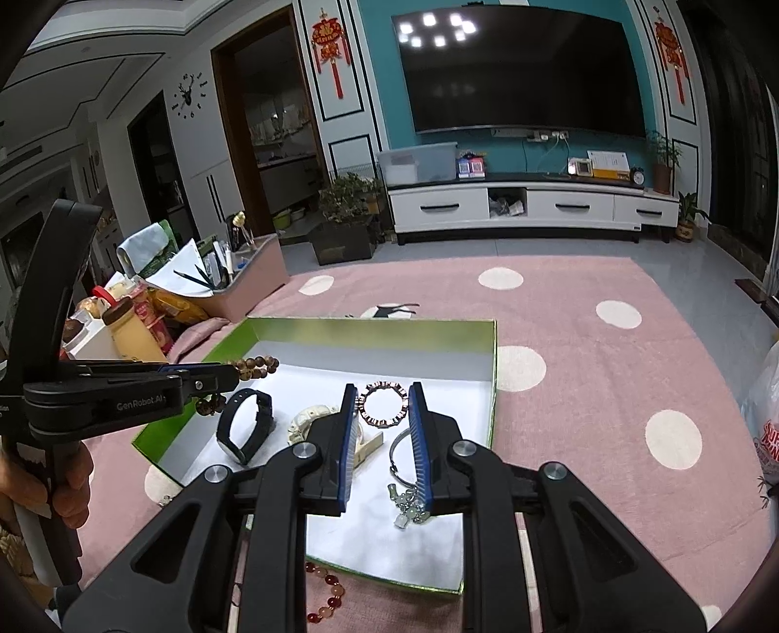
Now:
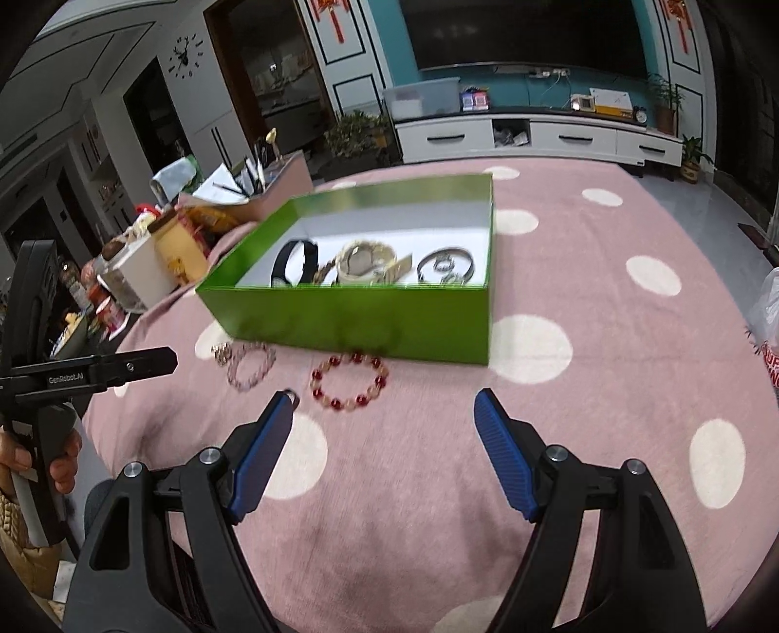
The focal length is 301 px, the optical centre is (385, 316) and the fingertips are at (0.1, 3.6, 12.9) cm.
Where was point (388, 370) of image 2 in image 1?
[344, 589]
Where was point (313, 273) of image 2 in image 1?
[266, 428]
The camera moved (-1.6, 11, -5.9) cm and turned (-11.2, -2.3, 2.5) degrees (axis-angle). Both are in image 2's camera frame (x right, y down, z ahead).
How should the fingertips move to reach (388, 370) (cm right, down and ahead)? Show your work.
In image 1: (344, 589)
Lens distortion: too large to triangulate
Depth ≈ 22.7 cm
Right of the camera = (x − centre x) × depth ÷ focal length = (388 − 385) × 22.7 ÷ 301 = 0.2 cm
Down from the camera = (y − centre y) × depth ÷ focal length = (370 − 316) × 22.7 ÷ 301 = 4.1 cm
Offset = (right, down, depth) − fingertips = (0.2, 4.1, 22.7) − (0.1, 3.6, 12.9) = (0.1, 0.5, 9.8) cm
If I closed now, would that point be between the fingertips? no
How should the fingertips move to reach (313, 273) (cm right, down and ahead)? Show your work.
In image 1: (266, 428)
Lens distortion: too large to triangulate
Depth ≈ 33.9 cm
Right of the camera ≈ -8.4 cm
Down from the camera ≈ -4.9 cm
Offset = (right, down, depth) − fingertips = (-8.4, -4.9, 33.9) − (0.1, 3.6, 12.9) = (-8.5, -8.5, 21.0) cm
If I closed now, would that point be between the fingertips? no
